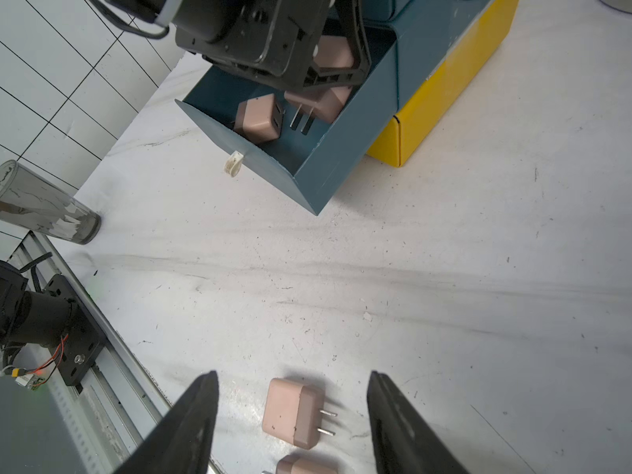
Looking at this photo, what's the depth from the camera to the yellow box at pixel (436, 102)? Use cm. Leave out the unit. 29.2
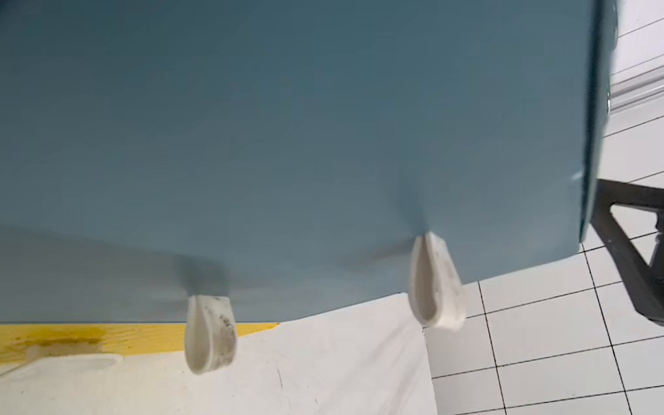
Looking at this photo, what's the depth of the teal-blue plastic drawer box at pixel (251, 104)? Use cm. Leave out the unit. 5.1
